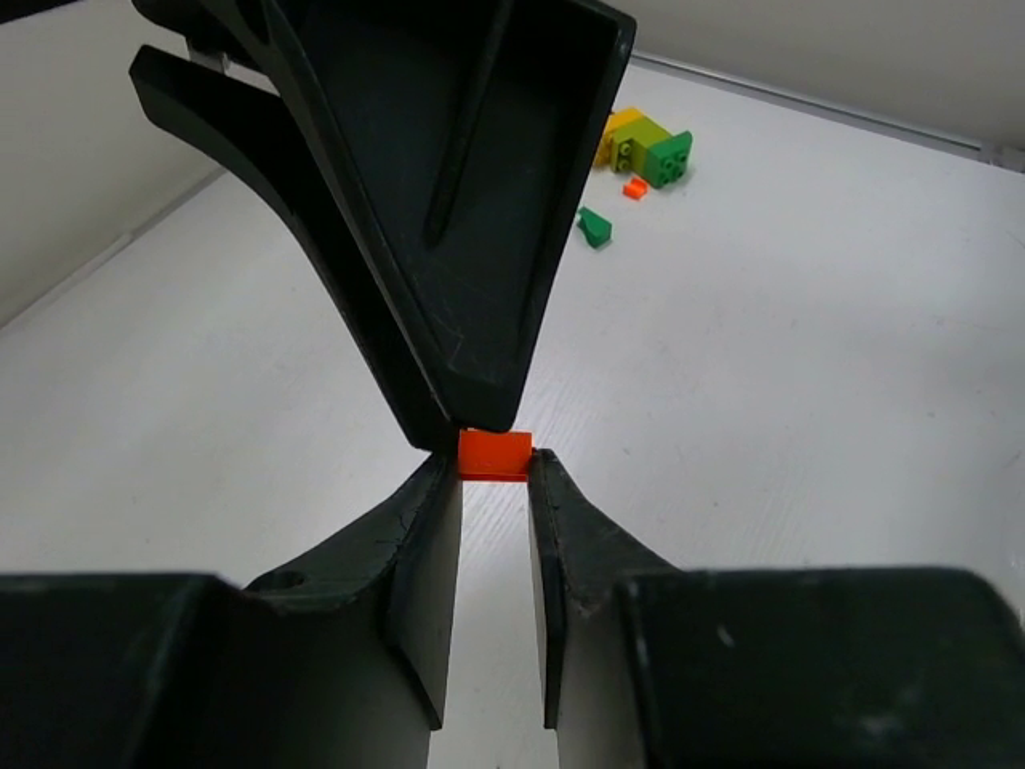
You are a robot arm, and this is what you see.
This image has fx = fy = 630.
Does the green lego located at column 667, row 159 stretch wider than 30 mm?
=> yes
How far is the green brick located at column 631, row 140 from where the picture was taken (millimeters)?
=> 553
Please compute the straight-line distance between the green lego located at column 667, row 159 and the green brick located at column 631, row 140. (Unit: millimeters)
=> 37
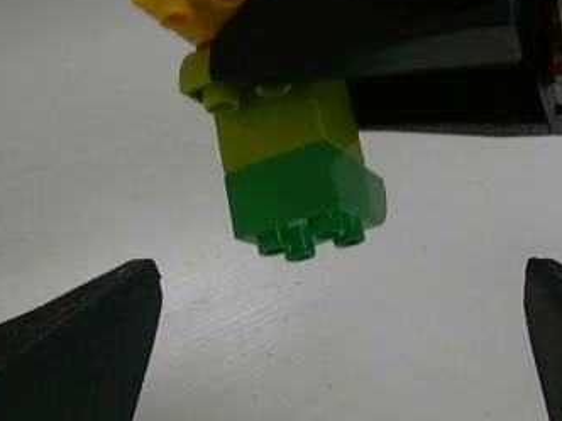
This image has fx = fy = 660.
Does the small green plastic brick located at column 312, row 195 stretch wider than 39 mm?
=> no
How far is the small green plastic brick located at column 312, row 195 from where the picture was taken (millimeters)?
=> 173
